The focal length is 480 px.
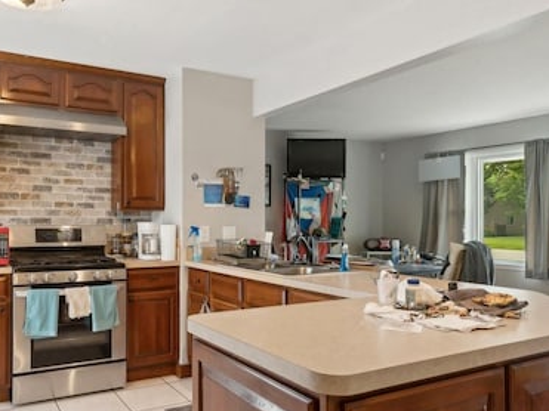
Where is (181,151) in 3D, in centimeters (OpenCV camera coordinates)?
(-72, -42, 365)

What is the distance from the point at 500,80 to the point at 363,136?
9.89 feet

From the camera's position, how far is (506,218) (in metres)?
6.49

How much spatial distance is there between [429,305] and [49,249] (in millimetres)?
2917

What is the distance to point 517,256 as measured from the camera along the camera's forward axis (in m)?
6.36

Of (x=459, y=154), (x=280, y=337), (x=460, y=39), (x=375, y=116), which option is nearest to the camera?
(x=280, y=337)

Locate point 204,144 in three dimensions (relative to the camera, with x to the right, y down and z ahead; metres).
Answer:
(-0.56, -0.49, 3.77)

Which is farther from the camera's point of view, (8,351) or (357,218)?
(357,218)

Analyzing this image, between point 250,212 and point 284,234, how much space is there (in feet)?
8.50

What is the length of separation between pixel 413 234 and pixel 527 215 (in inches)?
67.4

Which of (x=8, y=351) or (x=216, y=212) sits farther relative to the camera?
(x=216, y=212)

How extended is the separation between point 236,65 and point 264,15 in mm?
952

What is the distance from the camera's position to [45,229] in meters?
3.61

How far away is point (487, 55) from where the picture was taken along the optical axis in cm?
356

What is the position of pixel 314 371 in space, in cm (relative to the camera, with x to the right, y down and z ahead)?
(8, 35, 106)

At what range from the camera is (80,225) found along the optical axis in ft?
12.5

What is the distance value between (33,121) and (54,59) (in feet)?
1.64

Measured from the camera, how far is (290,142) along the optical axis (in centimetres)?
646

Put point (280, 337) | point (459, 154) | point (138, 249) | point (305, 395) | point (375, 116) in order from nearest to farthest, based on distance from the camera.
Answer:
point (305, 395) < point (280, 337) < point (138, 249) < point (375, 116) < point (459, 154)

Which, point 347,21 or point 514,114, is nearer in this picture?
point 347,21

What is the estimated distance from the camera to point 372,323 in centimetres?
158

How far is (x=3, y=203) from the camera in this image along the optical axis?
3.48 m

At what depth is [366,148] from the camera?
7.73 metres
